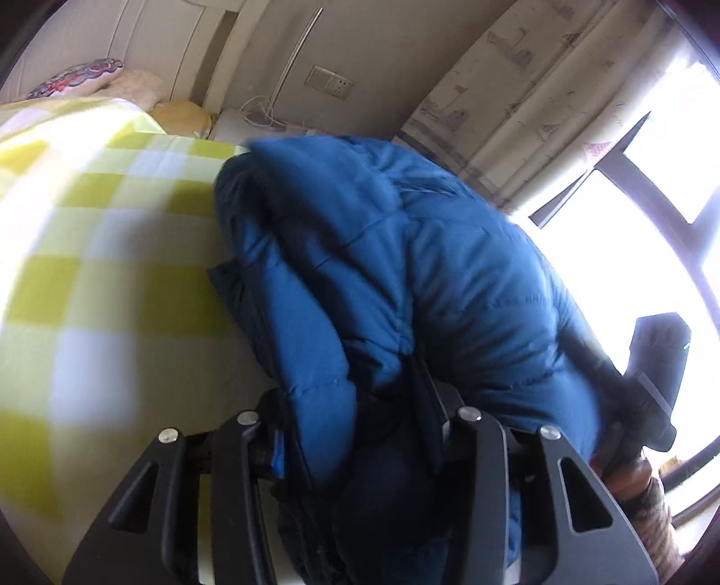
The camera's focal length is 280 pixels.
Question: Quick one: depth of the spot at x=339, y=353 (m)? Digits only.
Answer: 0.093

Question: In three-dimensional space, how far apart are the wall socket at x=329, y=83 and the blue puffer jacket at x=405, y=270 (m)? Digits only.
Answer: 1.024

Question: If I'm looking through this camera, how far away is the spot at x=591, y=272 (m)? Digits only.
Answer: 0.774

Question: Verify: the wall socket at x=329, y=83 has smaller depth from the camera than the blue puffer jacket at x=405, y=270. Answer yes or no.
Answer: No

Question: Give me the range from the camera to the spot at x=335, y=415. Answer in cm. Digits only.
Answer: 8.3

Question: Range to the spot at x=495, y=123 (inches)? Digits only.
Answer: 25.0

